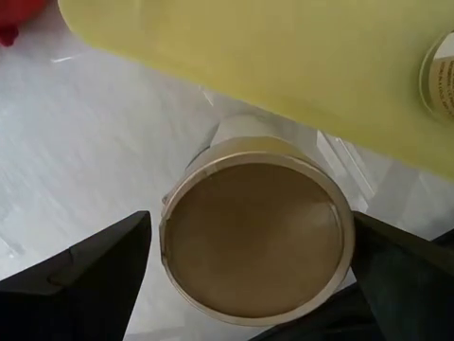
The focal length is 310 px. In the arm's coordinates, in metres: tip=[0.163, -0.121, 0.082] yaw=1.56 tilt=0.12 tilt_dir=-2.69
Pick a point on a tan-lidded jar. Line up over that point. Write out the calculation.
Tan-lidded jar: at (254, 236)
Where the gripper would land: (250, 227)
Offset right in the image: about 0.001 m
Offset up in the image: about 0.003 m
Image right, in the arm's axes = (cos(yaw), sin(yaw)) = (cos(1.56), sin(1.56)) = (0.011, 1.000)
Image up, in the arm's axes = (-sin(yaw), cos(yaw)) = (-1.000, 0.011)
Move = offset right * image right + offset up * image up = 0.001 * (0.011, 1.000) + 0.003 * (-1.000, 0.011) = (-0.003, 0.001) m
Target = tip + move = (0.163, -0.121) + (-0.003, 0.001) = (0.160, -0.120) m
Length of the move = sqrt((-0.003)^2 + 0.001^2) = 0.003 m
Lined up before the move (within 0.02 m)? 0.003 < 0.02, so yes
